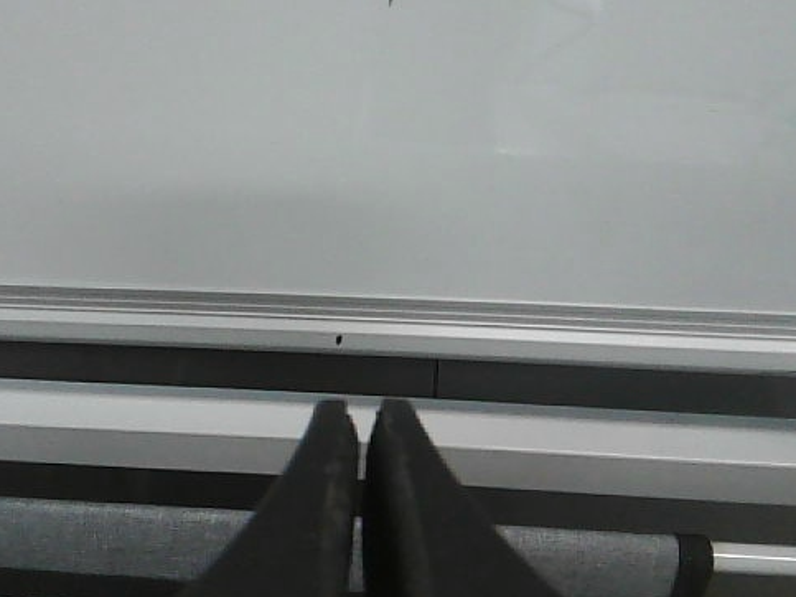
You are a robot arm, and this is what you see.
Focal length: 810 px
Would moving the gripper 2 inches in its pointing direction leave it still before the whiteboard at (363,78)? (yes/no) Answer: Yes
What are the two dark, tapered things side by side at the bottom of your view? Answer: They look like the two fingers of my gripper.
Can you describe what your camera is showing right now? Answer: I see a smooth, pale grey-white surface with a ridged metallic edge, light and dark horizontal bands below it, a grey fabric-like strip near the bottom, and two dark gripper fingers in front.
